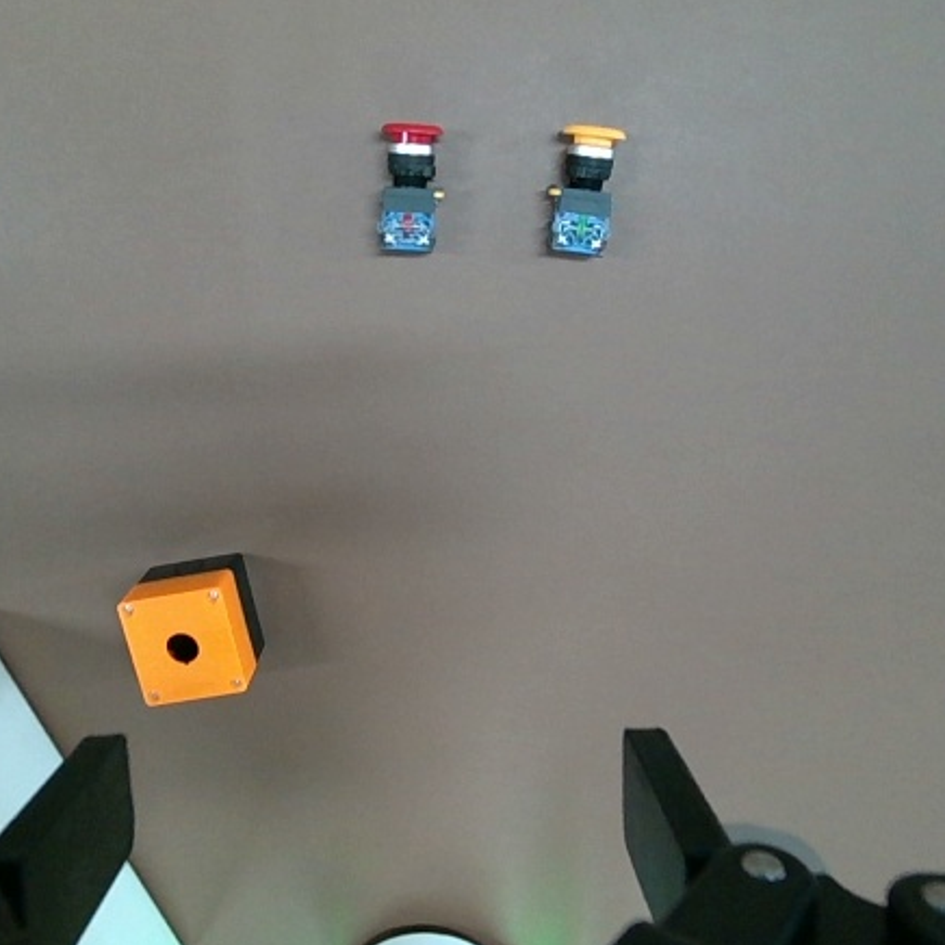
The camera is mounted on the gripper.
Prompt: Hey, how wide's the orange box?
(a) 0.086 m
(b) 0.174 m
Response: a

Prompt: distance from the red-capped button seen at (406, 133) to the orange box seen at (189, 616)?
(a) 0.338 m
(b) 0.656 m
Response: a

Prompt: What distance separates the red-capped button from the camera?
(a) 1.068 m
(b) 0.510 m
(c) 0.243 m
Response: b

